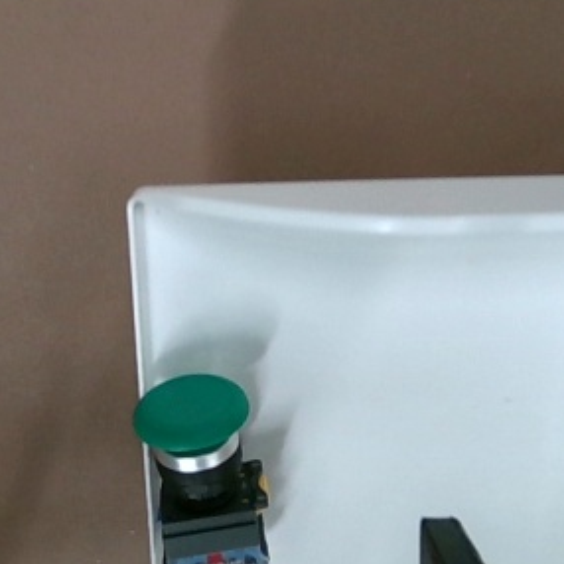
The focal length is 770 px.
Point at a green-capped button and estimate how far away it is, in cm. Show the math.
Pixel: (190, 413)
Endpoints: (135, 415), (247, 415)
Apparent span = 247 - 135 = 112 px
Actual span ≈ 3.6 cm
Depth = focal length × actual span / apparent span = 770 × 3.6 / 112 = 24.8 cm
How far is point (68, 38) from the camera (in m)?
0.30
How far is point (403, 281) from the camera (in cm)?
26.3
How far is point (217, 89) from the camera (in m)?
0.31
